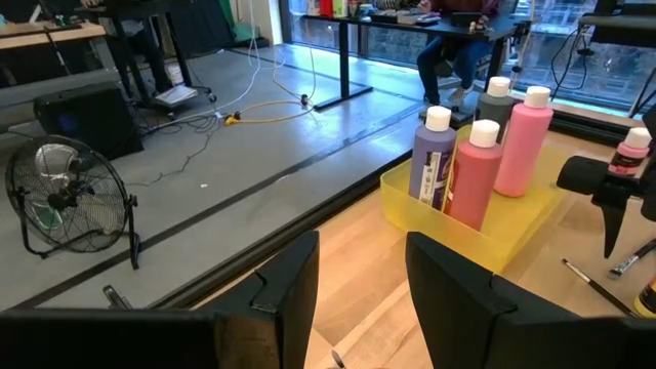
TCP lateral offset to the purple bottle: right by 111 millimetres
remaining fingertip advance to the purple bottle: 297 millimetres
